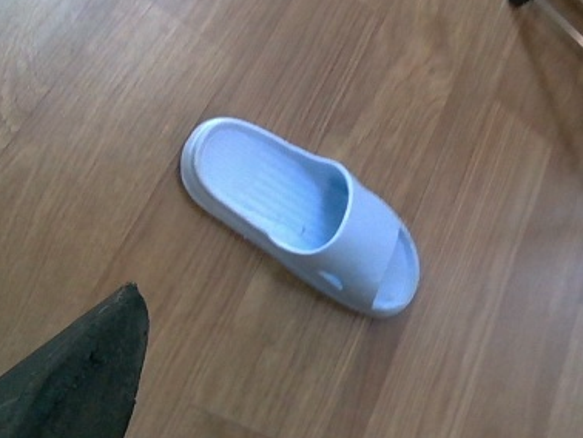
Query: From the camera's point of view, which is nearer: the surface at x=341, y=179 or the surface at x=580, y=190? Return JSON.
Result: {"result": "surface at x=341, y=179"}
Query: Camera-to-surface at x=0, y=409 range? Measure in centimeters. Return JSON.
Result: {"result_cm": 7.4}
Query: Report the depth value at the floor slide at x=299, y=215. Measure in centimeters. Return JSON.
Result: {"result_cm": 53.7}
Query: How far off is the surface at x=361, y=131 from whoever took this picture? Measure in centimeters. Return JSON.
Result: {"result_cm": 59.0}
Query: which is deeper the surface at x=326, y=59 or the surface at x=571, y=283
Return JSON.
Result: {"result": "surface at x=571, y=283"}
